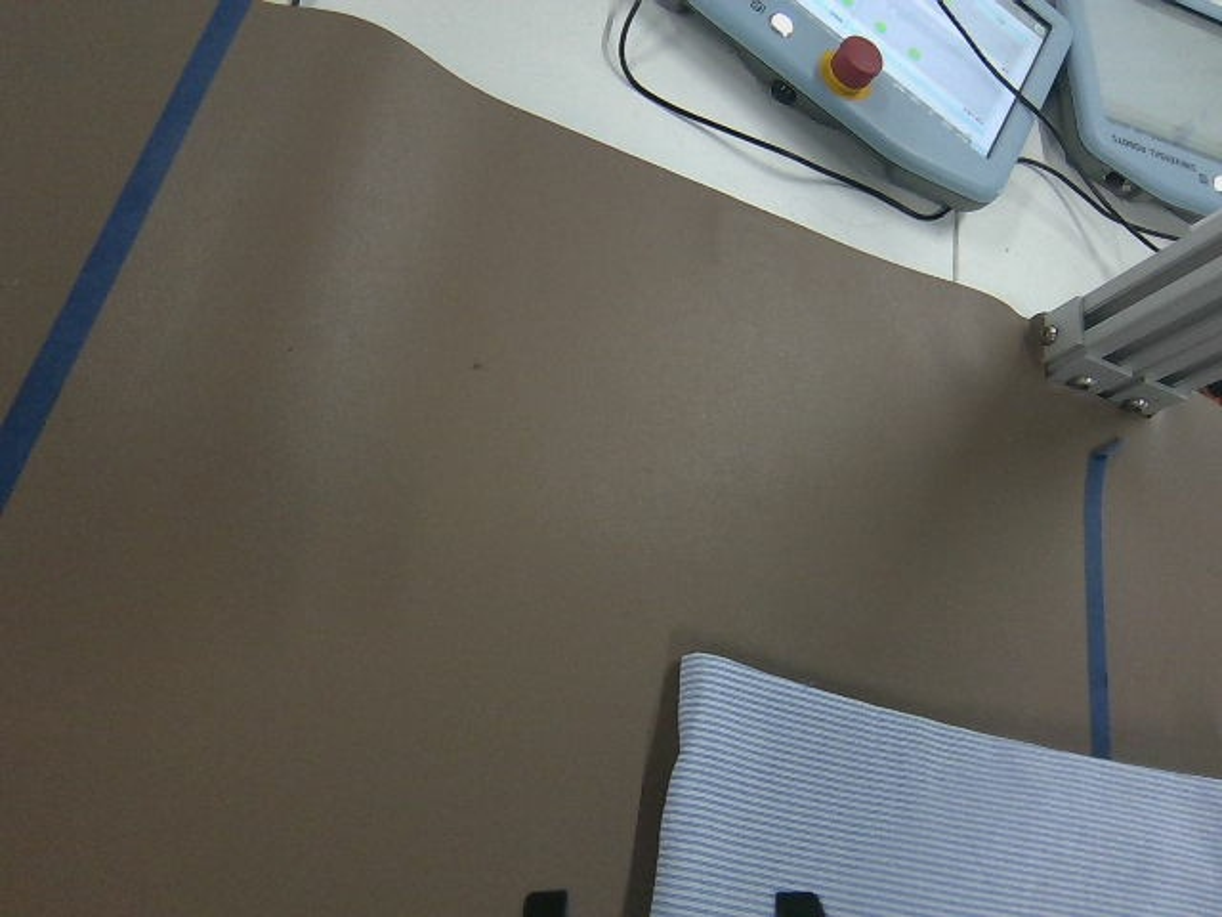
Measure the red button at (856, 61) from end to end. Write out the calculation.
Real size: about 2.8 cm
Edges: (839, 79), (873, 45)
Size in pixels = sqrt((873 - 839)^2 + (79 - 45)^2) = 48 px
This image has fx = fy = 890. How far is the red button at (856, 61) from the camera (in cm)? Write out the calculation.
Depth = focal length * real size / size in pixels = 890 * 2.8 / 48 = 51.9 cm
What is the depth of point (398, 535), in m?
0.282
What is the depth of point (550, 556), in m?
0.298
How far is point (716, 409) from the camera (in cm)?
34.0
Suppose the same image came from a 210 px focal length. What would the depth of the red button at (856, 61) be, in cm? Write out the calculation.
Depth = focal length * real size / size in pixels = 210 * 2.8 / 48 = 12.2 cm
